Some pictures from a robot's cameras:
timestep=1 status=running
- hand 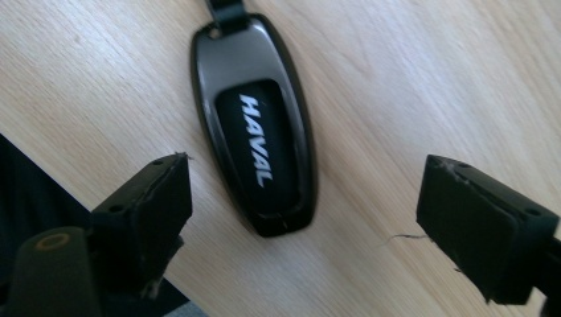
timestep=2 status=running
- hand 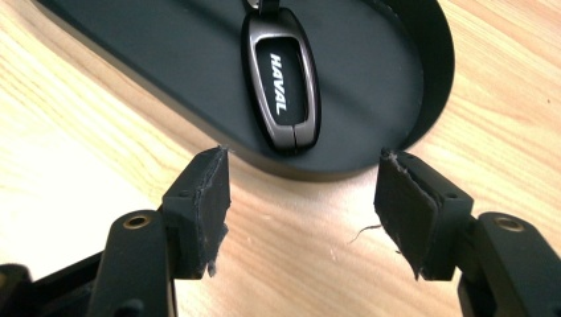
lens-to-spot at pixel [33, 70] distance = 169 mm
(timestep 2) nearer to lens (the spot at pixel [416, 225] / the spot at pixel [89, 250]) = the spot at pixel [416, 225]
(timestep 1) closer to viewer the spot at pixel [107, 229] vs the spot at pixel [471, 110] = the spot at pixel [107, 229]
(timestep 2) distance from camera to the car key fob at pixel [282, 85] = 165 mm
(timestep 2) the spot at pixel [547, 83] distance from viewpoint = 204 mm
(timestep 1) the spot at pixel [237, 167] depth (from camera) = 116 mm
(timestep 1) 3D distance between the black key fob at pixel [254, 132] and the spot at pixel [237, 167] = 16 mm
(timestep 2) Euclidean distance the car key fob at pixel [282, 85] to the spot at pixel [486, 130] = 139 mm
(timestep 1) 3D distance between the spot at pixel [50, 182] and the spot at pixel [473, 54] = 207 mm
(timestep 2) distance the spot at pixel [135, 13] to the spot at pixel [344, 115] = 148 mm
